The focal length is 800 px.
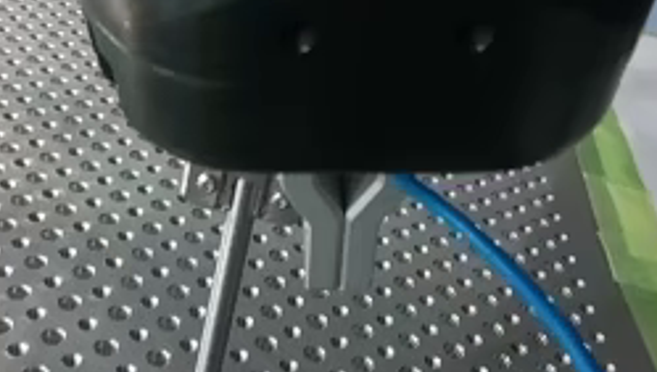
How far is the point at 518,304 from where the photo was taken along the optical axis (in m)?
0.381

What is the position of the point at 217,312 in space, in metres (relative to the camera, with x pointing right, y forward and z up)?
(-0.032, 0.228, -0.037)

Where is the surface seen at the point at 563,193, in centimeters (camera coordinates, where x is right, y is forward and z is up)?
(13.9, 48.6, -0.5)

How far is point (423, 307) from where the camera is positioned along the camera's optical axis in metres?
0.362

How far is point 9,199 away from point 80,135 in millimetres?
69

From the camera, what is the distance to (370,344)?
33.3 centimetres

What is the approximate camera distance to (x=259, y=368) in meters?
0.306

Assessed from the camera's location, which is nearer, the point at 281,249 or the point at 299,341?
the point at 299,341

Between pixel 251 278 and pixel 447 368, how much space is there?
0.092 metres

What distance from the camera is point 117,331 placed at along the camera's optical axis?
304mm

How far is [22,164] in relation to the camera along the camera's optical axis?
38.6 cm

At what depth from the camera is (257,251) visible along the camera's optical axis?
0.368m

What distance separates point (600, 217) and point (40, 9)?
14.99 inches

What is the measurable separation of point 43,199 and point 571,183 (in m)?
0.310

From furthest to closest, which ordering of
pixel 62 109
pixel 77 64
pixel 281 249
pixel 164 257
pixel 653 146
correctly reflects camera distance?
pixel 653 146 > pixel 77 64 > pixel 62 109 > pixel 281 249 > pixel 164 257

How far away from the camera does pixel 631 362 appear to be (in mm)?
365

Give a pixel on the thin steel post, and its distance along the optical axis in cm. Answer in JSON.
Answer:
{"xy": [220, 320], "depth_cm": 23.0}

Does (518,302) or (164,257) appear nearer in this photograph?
(164,257)
